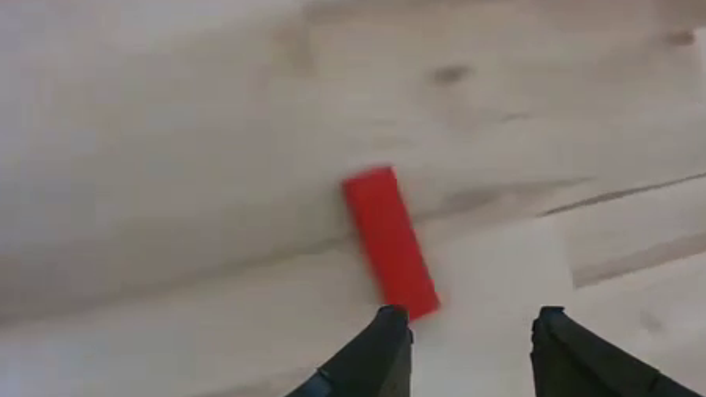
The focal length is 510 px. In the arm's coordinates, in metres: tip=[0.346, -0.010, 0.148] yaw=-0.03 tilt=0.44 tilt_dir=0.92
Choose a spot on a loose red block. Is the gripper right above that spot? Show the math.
Loose red block: pixel (389, 242)
Spot straight below the gripper: (368, 279)
Offset right in the picture ≈ 0.008 m
Offset up in the picture ≈ 0.019 m
Picture right, in the arm's axes = (cos(yaw), sin(yaw)) = (cos(-0.03), sin(-0.03)) = (1.000, -0.030)
Picture up, in the arm's axes = (-sin(yaw), cos(yaw)) = (0.030, 1.000)
Move = offset right × picture right + offset up × picture up = 0.008 × (1.000, -0.030) + 0.019 × (0.030, 1.000) = (0.009, 0.019) m
Goal = tip + move = (0.346, -0.010) + (0.009, 0.019) = (0.355, 0.009) m
Length of the move = √(0.009² + 0.019²) = 0.021 m
Lined up (within 0.02 m)? 0.021 ≥ 0.02, so no
